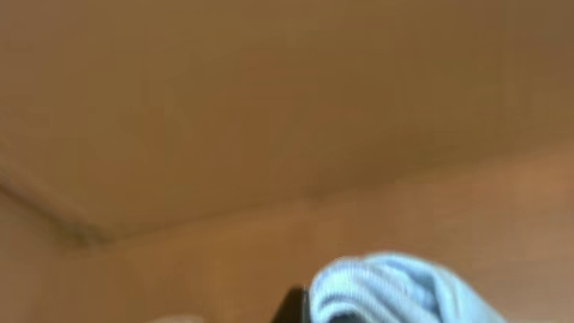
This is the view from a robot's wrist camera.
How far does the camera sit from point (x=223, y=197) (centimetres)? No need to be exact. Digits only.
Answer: 62
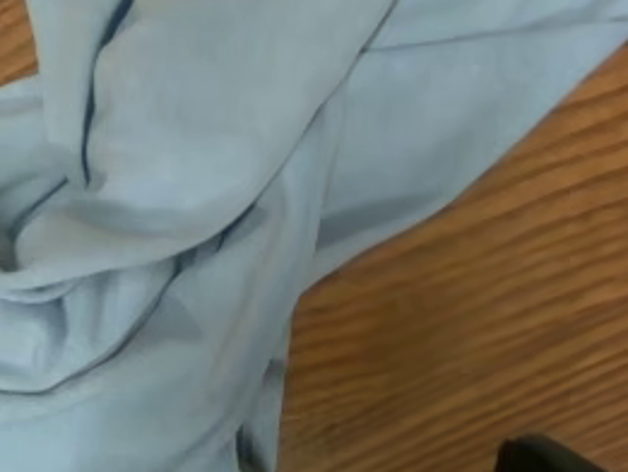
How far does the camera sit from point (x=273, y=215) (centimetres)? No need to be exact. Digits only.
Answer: 27
